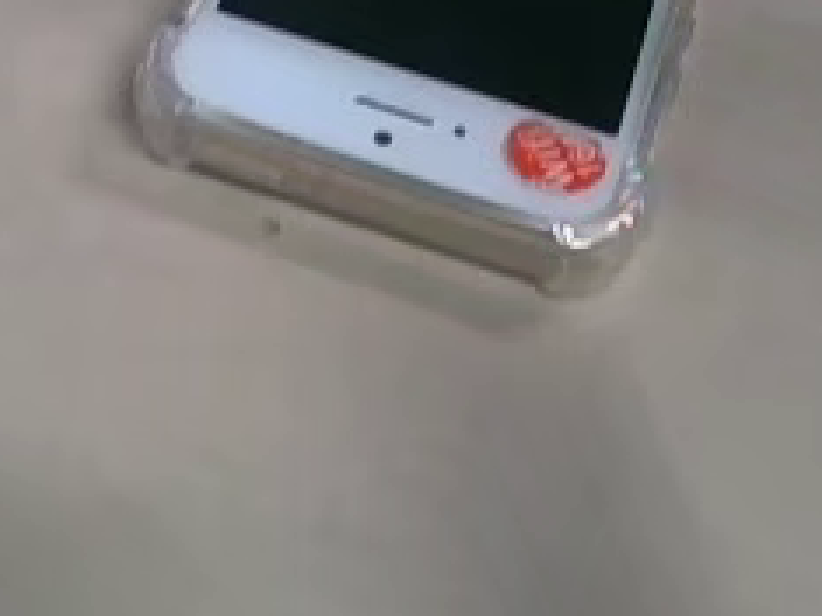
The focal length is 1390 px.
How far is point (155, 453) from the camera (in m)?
0.12
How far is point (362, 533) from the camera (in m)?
0.12
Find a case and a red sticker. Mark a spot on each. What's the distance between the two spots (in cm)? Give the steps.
Case: pixel (571, 257), depth ≈ 13.9 cm
Red sticker: pixel (561, 162), depth ≈ 14.7 cm
Offset in the image plane ≈ 0.9 cm
Depth offset = 14.7 - 13.9 = 0.8 cm
Distance = sqrt(offset in the image plane^2 + depth offset^2) = sqrt(0.9^2 + 0.8^2) = 1.2 cm
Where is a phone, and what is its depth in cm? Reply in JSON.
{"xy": [431, 40], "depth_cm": 15.9}
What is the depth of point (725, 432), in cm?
13.0
